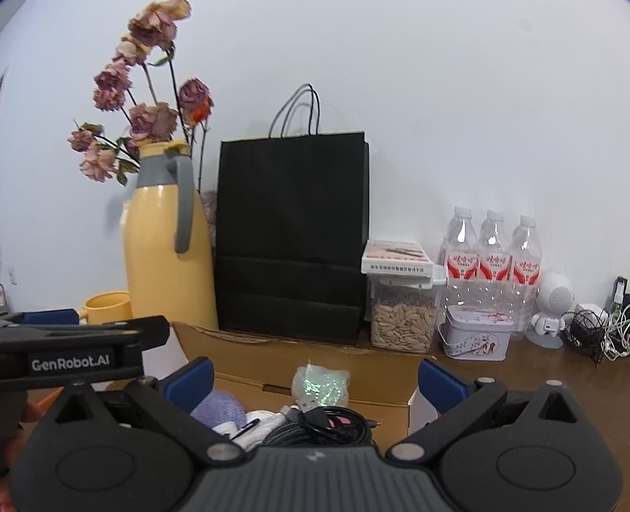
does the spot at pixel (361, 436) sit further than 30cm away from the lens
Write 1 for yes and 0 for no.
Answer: 0
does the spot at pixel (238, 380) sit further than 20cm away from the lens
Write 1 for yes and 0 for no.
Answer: 1
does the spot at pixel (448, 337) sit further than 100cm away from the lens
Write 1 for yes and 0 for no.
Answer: 0
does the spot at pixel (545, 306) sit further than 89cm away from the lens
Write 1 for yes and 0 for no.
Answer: 0
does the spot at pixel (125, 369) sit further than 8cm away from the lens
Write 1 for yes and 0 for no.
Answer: 1
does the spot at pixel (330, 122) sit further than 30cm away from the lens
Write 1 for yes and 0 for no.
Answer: 1
